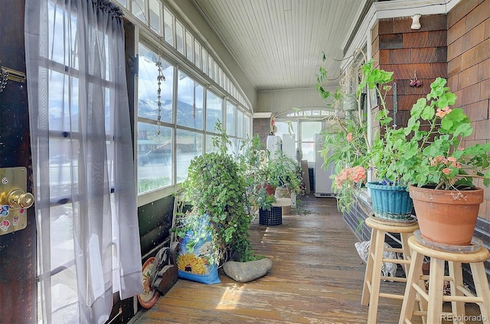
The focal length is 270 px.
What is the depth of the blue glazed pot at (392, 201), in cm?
160.9
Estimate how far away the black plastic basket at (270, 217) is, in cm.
408.6
